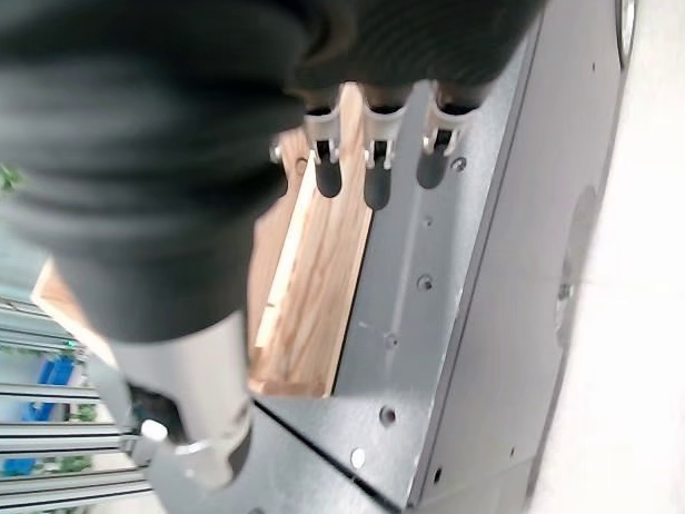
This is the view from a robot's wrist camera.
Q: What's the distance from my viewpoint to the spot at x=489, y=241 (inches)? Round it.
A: 9
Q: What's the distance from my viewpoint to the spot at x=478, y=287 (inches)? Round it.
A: 9
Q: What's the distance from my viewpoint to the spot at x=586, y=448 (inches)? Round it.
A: 18
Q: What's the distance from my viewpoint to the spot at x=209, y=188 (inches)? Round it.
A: 2
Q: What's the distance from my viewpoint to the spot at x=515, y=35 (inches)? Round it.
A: 3
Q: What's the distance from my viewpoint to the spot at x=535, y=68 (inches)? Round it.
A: 11
